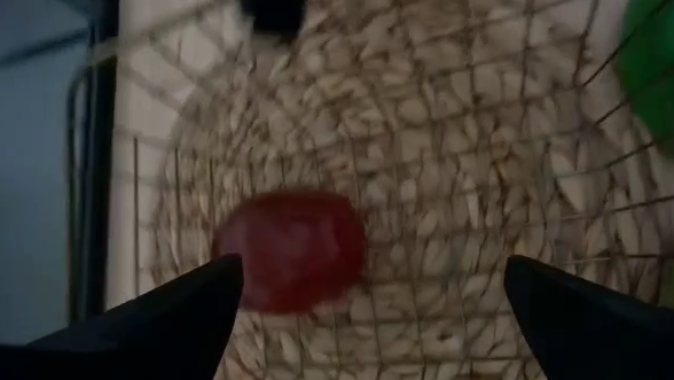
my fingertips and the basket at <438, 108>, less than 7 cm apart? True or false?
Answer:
false
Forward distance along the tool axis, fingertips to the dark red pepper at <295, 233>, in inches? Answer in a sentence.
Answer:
To be level with the dark red pepper at <295, 233>, the gripper must still advance 3.8 in.
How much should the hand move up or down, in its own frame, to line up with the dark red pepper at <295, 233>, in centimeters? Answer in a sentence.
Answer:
The up/down offset of the dark red pepper at <295, 233> from the tool axis, in gripper coordinates, is 2.9 cm down.
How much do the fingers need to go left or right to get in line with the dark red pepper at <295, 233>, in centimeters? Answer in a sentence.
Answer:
With respect to the gripper tips, the lateral displacement of the dark red pepper at <295, 233> is 4.0 cm left.
